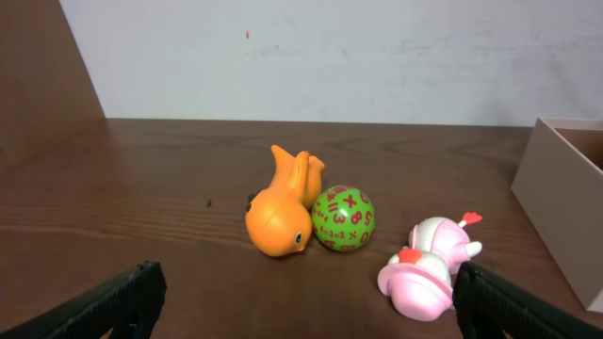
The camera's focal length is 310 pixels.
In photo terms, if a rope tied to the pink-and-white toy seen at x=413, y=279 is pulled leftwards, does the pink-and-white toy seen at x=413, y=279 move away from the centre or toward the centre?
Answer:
toward the centre
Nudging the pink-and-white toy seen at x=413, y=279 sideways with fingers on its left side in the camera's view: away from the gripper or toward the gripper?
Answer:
away from the gripper
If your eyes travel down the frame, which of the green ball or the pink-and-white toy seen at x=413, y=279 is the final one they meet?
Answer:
the pink-and-white toy
